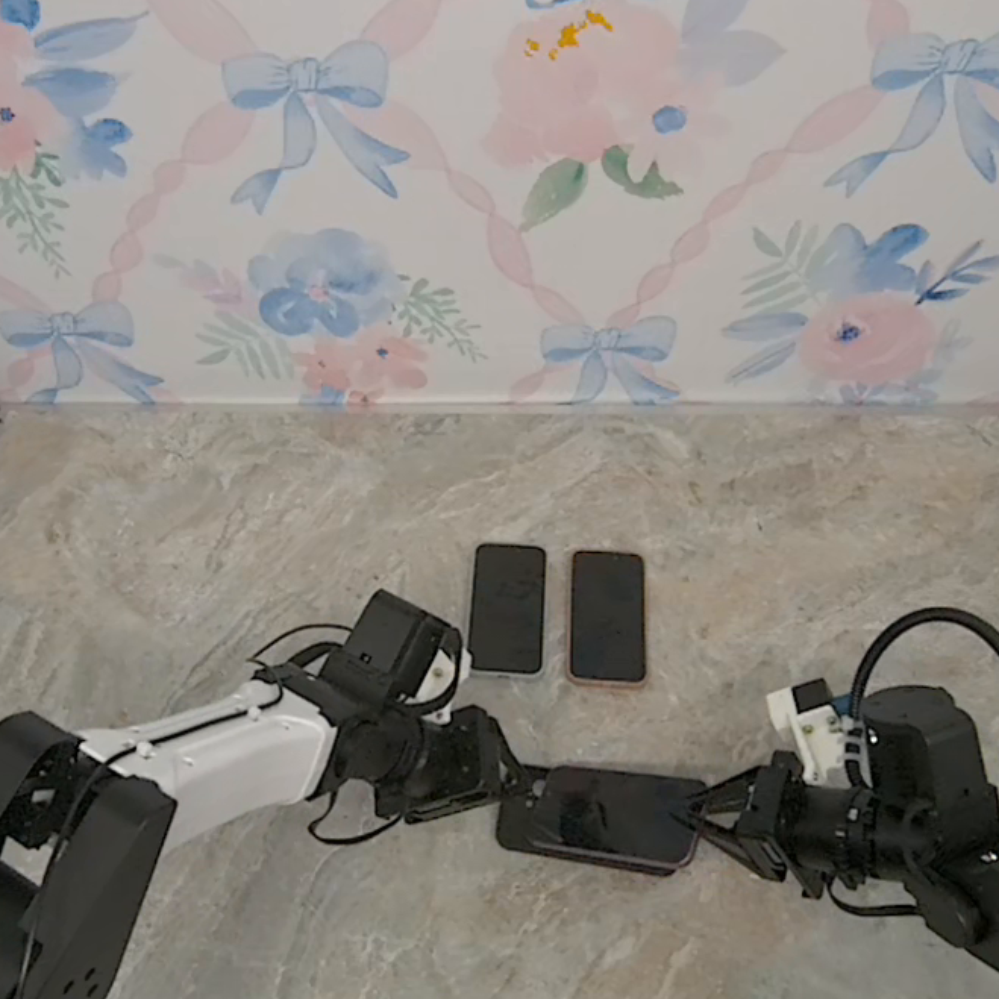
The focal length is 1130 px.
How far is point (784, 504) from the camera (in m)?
1.163
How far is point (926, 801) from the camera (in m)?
0.688
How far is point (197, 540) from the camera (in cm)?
112.2
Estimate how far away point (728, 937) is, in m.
0.883
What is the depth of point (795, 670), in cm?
104.1
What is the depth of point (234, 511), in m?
1.150
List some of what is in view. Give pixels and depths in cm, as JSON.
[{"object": "black phone", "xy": [507, 604], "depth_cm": 107.1}]
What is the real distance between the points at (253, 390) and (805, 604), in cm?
62.3
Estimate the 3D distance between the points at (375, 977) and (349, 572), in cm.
38.6
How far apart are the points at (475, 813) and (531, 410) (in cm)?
49.1
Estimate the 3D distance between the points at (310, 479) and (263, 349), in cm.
15.3
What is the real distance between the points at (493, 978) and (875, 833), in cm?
31.2
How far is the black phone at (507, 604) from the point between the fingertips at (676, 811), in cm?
28.9
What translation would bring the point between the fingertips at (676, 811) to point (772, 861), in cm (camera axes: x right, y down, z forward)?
4.9, 1.4, -7.9
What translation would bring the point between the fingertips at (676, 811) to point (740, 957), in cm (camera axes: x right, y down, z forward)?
5.4, 11.8, 2.5
